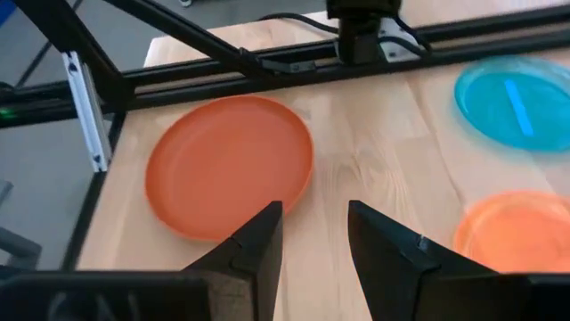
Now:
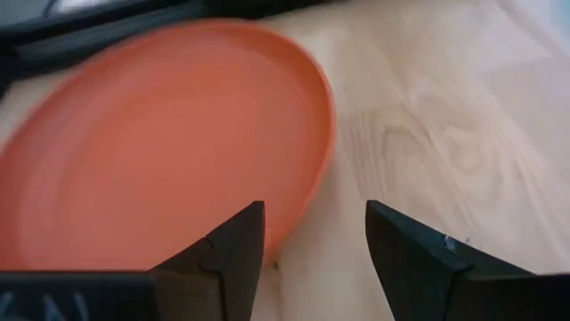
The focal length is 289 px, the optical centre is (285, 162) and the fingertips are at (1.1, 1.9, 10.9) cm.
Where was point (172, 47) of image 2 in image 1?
[232, 106]
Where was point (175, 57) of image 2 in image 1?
[233, 112]
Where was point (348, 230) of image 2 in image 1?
[320, 226]
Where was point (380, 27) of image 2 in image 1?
[346, 101]
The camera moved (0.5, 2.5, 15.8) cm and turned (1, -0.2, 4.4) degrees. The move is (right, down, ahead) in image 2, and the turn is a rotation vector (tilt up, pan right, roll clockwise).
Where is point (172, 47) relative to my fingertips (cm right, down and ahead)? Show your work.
Same point in image 1: (232, 106)
Lens distortion: small
Corrected for the turn = (232, 106) rotated by (-1, 0.2, -4.4) degrees = (229, 115)
Disparity in y = 115 - 47 = 68 px
Pixels from centre = 115 - 162 = -47 px
Depth = (focal length × move down - pixels from centre × move ahead) / disparity = (289 × 2.5 - (-47) × 15.8) / 68 = (722.5 - (-742.6)) / 68 = 1465.1 / 68 = 21.5 cm
Right of the camera = (x - centre x) × depth / focal length = (172 - 285) × 21.5 / 289 = -8.4 cm
Down from the camera = (y - centre y) × depth / focal length = (47 - 162) × 21.5 / 289 = -8.6 cm
Offset = (right, down, depth) - fingertips = (-8.4, -8.6, 21.5) - (1.1, 1.9, 10.9) = (-9.5, -10.5, 10.6) cm
Would the fingertips close on that exact spot? no
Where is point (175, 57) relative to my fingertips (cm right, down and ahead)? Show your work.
Same point in image 1: (233, 112)
Lens distortion: small
Corrected for the turn = (233, 112) rotated by (-1, 0.2, -4.4) degrees = (231, 121)
Disparity in y = 121 - 57 = 64 px
Pixels from centre = 121 - 162 = -41 px
Depth = (focal length × move down - pixels from centre × move ahead) / disparity = (289 × 2.5 - (-41) × 15.8) / 64 = (722.5 - (-647.8)) / 64 = 1370.3 / 64 = 21.4 cm
Right of the camera ≈ -8.3 cm
Down from the camera ≈ -7.8 cm
Offset = (right, down, depth) - fingertips = (-8.3, -7.8, 21.4) - (1.1, 1.9, 10.9) = (-9.4, -9.7, 10.5) cm
Would the fingertips close on that exact spot? no
